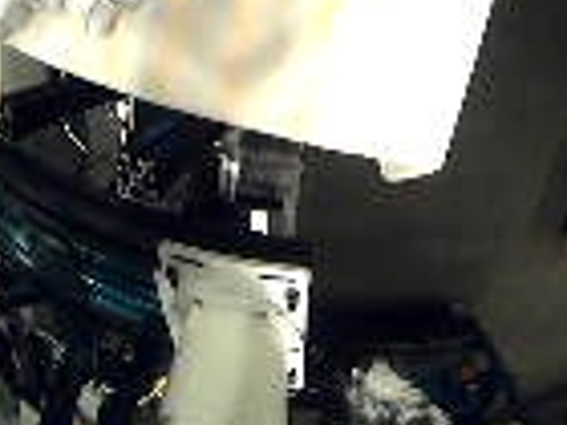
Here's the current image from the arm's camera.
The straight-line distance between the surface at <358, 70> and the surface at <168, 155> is 23.5 centimeters.
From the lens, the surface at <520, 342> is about 138.6 centimeters away.
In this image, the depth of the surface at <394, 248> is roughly 112.9 centimeters.
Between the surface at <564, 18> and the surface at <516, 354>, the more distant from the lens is the surface at <516, 354>.
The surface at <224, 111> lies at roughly 27.7 centimeters from the camera.
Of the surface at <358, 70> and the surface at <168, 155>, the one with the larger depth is the surface at <168, 155>.
